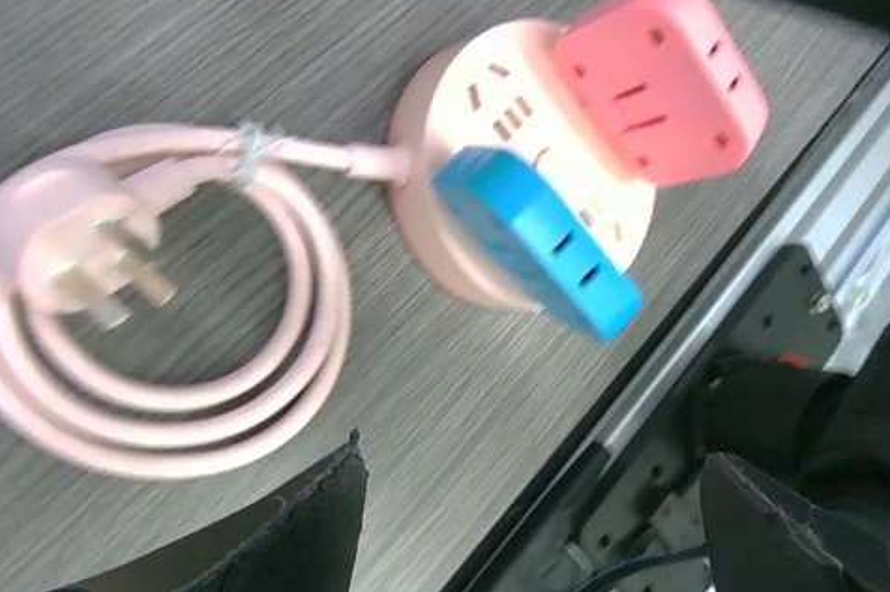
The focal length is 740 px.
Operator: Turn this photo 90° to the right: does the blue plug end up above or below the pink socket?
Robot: above
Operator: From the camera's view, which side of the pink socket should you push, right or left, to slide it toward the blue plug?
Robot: right
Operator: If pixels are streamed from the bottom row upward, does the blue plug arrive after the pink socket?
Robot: no
